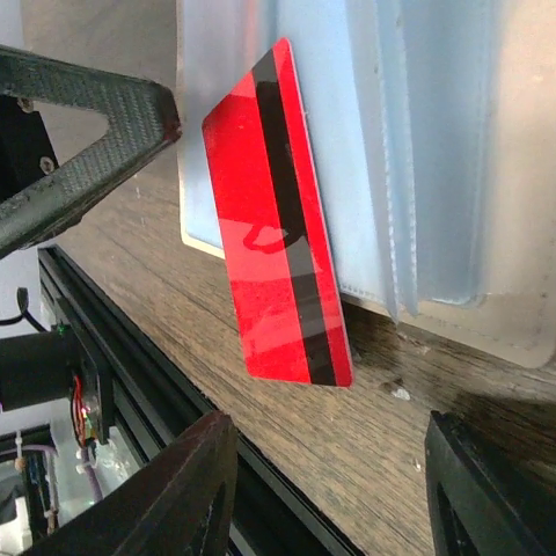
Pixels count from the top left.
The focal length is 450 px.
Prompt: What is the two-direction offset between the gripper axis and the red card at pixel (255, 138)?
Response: left 0.8in and up 2.1in

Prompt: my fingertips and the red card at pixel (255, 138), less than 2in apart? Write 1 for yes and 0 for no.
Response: 0

